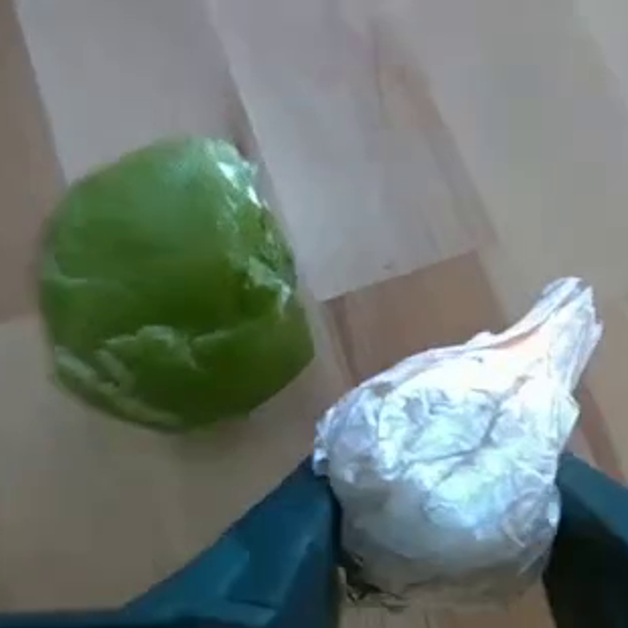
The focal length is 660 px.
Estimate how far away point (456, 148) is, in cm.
15.7
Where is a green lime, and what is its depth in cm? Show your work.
Location: (167, 284)
Opposite edges: (121, 158), (209, 424)
Size in the image = sqrt((209 - 121)^2 + (424 - 158)^2) = 280 px
Real size: about 4.7 cm
Distance from the camera = focal length * real size / size in the image = 660 * 4.7 / 280 = 11.1 cm
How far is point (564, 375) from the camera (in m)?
0.110
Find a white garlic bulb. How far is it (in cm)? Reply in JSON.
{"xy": [450, 471], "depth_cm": 8.8}
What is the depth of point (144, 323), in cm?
10.1
